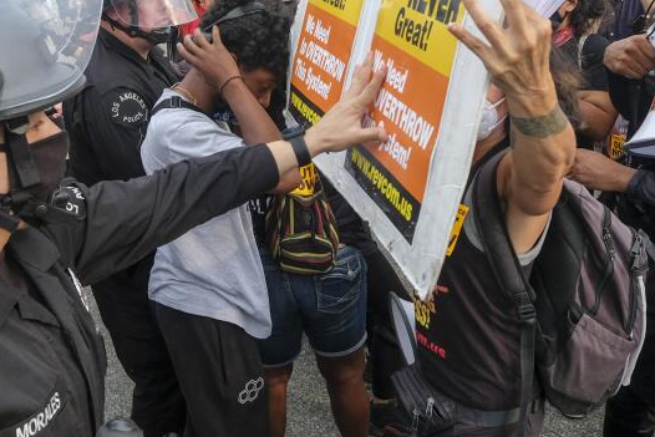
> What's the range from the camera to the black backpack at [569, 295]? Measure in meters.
1.18 m, roughly.
